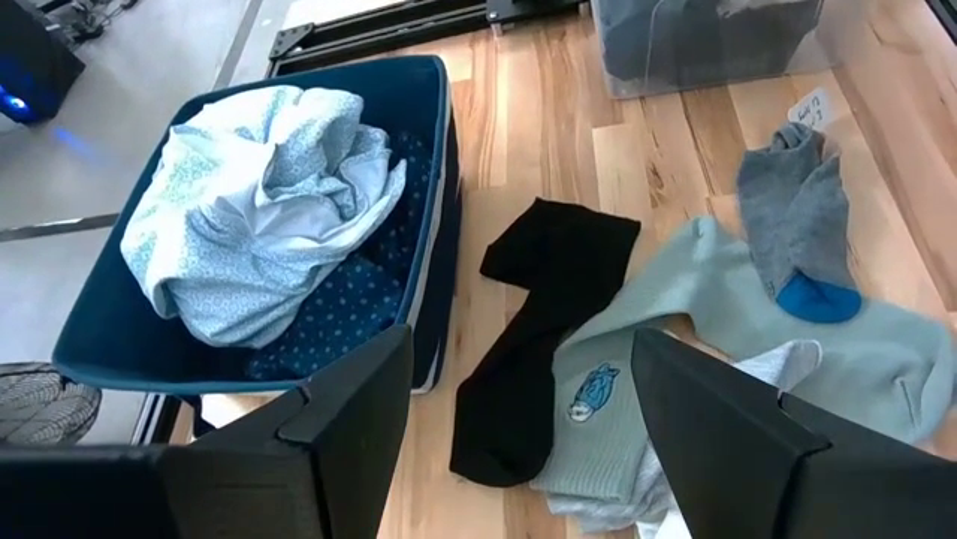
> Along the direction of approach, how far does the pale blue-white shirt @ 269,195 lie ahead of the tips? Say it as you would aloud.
Twenty-four centimetres
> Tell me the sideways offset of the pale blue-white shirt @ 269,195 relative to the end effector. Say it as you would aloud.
Left sixteen centimetres
